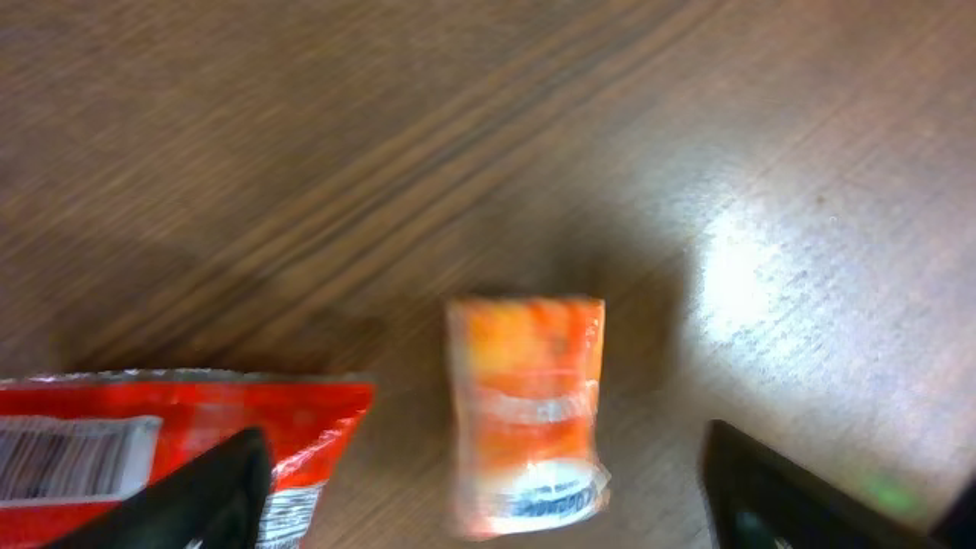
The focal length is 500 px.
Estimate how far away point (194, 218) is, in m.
0.157
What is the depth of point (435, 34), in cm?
17.4
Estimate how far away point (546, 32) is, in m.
0.186
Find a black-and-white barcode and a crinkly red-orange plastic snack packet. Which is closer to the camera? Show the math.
Black-and-white barcode: pixel (72, 459), depth ≈ 11.5 cm
Crinkly red-orange plastic snack packet: pixel (526, 342), depth ≈ 16.6 cm
Comparison: 11.5 < 16.6
Closer: black-and-white barcode
